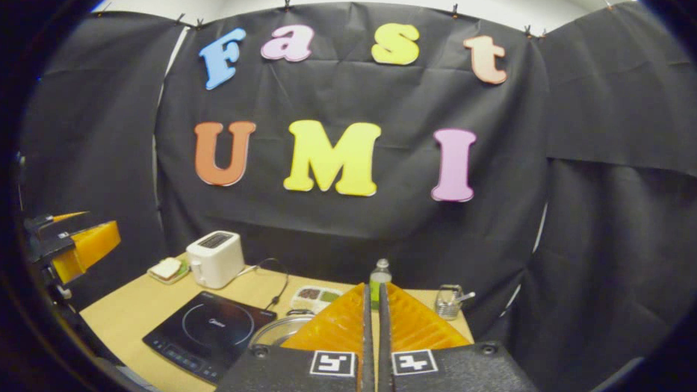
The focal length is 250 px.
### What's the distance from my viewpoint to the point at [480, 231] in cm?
85.7 cm

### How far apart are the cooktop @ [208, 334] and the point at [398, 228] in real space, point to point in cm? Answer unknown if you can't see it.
76.2 cm

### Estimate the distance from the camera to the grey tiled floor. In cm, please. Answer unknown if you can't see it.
unknown

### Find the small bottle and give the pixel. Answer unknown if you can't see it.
[379, 277]

